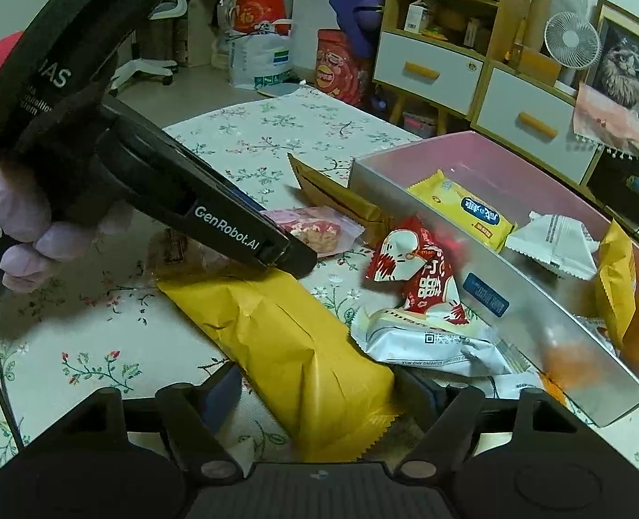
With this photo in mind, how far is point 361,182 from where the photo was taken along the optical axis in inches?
9.12

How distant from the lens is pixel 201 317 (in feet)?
0.514

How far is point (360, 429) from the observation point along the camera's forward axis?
0.389 feet

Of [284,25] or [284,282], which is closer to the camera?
[284,282]

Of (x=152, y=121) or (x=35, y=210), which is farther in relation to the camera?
(x=152, y=121)

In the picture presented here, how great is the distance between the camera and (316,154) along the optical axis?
338mm

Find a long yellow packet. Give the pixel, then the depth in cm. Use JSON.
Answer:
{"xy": [292, 335], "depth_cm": 13.2}

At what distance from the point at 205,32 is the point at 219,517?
236.0 cm

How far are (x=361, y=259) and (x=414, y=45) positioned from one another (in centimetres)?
98.1

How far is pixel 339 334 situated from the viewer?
0.136m

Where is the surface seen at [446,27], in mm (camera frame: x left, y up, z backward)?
(-421, 792, -899)

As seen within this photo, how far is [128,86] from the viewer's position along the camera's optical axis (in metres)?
1.584

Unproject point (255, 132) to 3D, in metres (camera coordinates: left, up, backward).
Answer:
(0.073, 0.147, -0.369)

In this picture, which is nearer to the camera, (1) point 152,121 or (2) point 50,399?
(2) point 50,399

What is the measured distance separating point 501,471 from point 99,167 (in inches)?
5.57

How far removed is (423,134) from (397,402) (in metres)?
1.135

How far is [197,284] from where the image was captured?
0.521ft

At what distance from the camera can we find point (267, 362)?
137 millimetres
